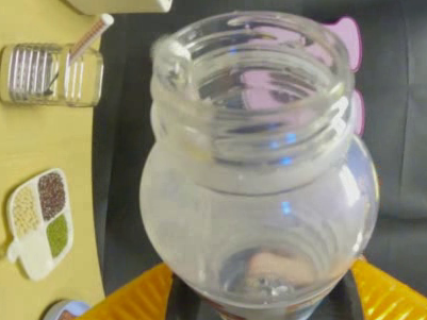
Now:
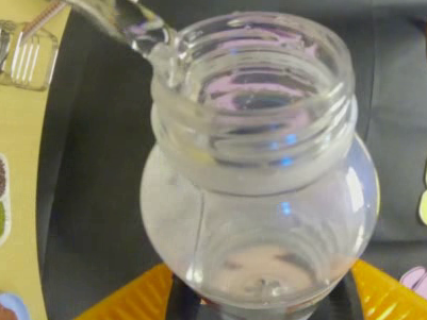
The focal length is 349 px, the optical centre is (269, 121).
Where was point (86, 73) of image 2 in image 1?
[127, 79]
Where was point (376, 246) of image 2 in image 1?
[421, 223]
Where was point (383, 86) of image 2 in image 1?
[418, 63]
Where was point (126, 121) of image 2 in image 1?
hidden
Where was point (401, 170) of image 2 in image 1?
out of view
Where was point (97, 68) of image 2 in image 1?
[136, 74]
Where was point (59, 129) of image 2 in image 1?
[107, 135]
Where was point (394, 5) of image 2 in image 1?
out of view
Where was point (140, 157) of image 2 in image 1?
hidden
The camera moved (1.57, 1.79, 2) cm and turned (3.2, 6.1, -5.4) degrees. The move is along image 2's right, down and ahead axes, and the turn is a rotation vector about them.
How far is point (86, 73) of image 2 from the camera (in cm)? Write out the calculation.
Match in image 1: (127, 79)
Lens distortion: too large to triangulate
Depth ≈ 71.1 cm
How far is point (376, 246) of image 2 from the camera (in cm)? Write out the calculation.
Match in image 1: (421, 223)
Lens distortion: too large to triangulate
Depth ≈ 80.7 cm
